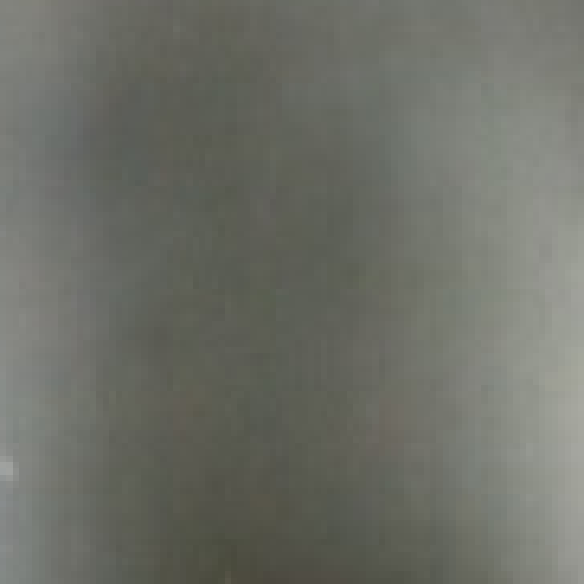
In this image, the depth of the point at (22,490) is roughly 4.5 in.
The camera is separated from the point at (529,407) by 4.2 in.
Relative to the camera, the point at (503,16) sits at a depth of 3.8 in.
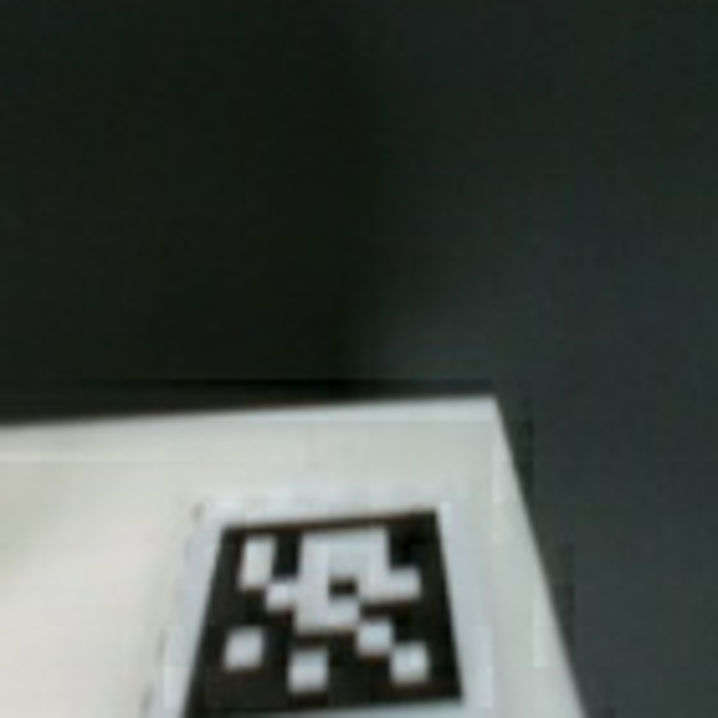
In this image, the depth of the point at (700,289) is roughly 4.8 in.
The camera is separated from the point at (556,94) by 4.4 in.
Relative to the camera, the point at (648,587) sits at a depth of 5.1 in.
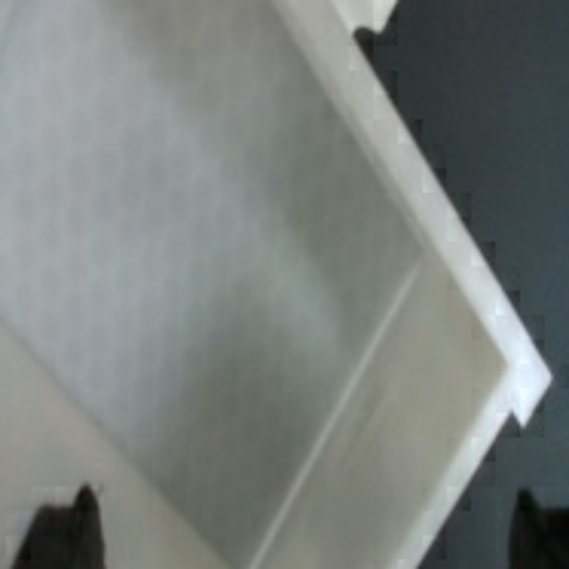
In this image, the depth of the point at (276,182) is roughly 4.9 in.
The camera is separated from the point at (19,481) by 4.2 in.
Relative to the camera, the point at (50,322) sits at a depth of 4.8 in.
